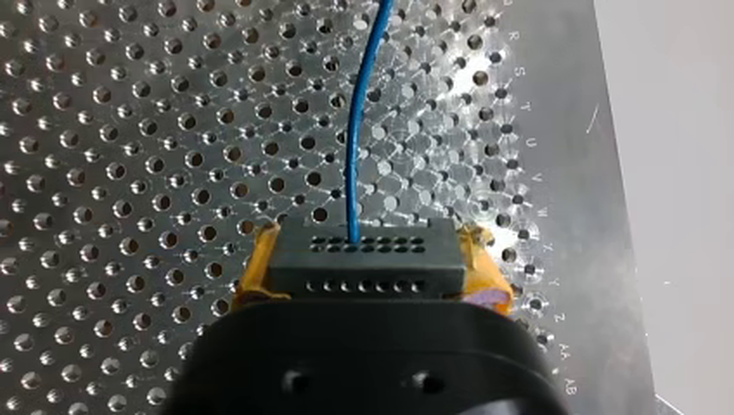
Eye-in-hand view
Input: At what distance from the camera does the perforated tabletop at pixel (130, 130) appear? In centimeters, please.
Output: 27.0
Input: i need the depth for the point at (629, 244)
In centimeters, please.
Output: 29.3
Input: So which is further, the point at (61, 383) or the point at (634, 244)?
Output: point at (634, 244)
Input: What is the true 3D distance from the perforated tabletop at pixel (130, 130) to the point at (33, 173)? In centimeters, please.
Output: 5.4
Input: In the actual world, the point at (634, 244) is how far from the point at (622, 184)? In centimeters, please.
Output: 4.2
